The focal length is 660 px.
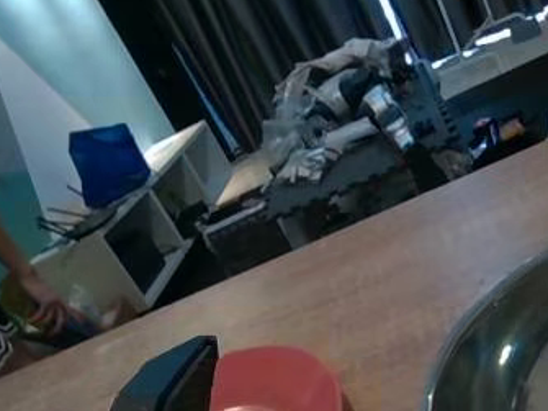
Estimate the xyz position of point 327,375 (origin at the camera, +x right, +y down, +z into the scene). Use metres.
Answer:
(0.028, 0.087, 0.333)

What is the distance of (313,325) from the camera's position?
42.2cm

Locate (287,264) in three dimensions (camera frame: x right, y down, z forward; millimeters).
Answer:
(11, 50, 556)

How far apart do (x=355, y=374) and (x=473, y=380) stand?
12.3cm

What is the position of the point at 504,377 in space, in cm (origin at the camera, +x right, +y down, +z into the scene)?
(8.3, 6.2, 23.0)

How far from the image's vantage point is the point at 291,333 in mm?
428

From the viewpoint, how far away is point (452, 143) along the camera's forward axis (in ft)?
5.138

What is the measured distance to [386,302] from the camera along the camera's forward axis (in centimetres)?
40.1

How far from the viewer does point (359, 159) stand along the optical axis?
169.7 centimetres

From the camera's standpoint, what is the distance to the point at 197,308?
1.897 feet

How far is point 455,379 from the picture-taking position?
22.1 centimetres

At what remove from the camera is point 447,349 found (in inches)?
8.89

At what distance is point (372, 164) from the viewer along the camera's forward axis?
163.6 cm
